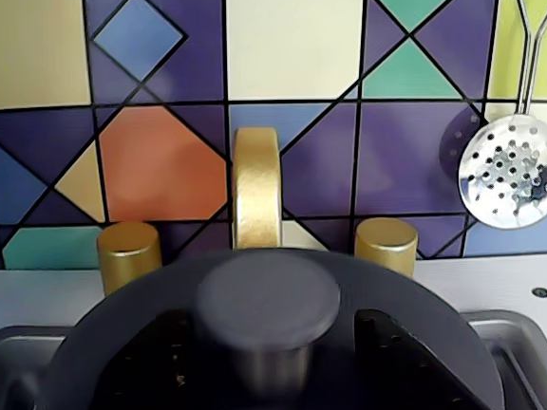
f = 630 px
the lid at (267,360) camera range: 10.2 centimetres.
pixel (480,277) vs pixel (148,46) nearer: Pixel (148,46).
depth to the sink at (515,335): 25.4 centimetres.
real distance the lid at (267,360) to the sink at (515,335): 18.6 centimetres.
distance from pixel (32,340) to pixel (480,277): 20.8 centimetres.
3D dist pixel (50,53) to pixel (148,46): 4.0 centimetres.
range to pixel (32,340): 25.1 centimetres.
